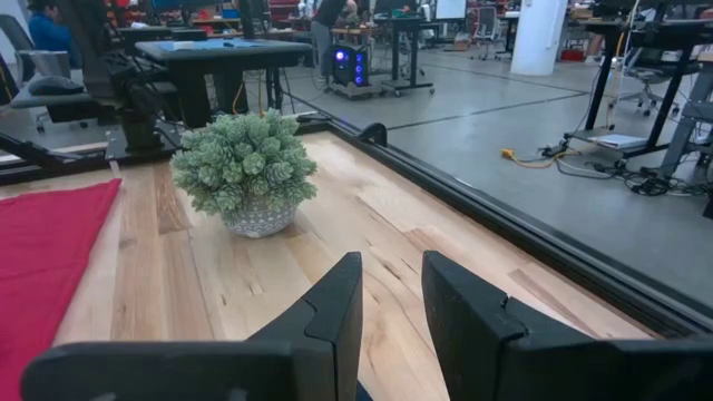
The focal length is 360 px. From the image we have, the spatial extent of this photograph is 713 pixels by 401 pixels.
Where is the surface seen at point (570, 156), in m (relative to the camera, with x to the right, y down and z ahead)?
(1.706, -0.362, 2.859)

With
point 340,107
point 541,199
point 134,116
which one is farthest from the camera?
point 340,107

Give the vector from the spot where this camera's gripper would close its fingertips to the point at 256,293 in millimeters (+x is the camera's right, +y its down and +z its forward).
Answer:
(-107, 70, 238)

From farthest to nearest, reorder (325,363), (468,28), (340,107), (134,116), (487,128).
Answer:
1. (468,28)
2. (340,107)
3. (487,128)
4. (134,116)
5. (325,363)

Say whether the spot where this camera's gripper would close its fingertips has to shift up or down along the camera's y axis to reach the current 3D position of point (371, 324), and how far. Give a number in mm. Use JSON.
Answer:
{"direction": "down", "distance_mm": 88}

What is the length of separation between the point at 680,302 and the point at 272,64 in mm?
1144

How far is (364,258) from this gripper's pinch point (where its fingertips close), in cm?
28.8

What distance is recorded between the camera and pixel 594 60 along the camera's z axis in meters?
5.093

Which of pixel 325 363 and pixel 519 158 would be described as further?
pixel 519 158

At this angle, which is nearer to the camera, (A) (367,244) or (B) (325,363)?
(B) (325,363)

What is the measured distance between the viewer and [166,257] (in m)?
0.399

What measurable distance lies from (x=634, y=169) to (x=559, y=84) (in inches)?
112.69

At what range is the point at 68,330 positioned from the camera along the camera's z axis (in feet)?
1.008

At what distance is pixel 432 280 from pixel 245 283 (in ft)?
0.997

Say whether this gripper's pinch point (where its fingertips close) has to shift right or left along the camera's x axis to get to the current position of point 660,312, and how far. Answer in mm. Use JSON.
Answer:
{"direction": "right", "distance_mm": 245}

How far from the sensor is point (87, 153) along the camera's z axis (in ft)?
2.203

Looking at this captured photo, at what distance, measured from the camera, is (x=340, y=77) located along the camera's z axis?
442.1 centimetres

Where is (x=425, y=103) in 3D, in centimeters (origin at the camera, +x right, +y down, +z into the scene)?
(81.8, -119.2, 435.1)

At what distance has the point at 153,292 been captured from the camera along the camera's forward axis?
34.8 cm

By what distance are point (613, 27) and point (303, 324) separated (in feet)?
9.932

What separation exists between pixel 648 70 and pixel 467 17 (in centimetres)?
357.0

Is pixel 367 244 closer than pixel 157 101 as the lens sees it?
Yes

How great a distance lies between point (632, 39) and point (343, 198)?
8.883 ft

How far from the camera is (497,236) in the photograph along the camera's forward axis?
430 mm

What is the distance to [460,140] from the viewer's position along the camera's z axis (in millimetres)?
3183

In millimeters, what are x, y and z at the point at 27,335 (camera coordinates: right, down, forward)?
(-276, 112, 299)

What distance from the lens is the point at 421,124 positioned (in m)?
3.611
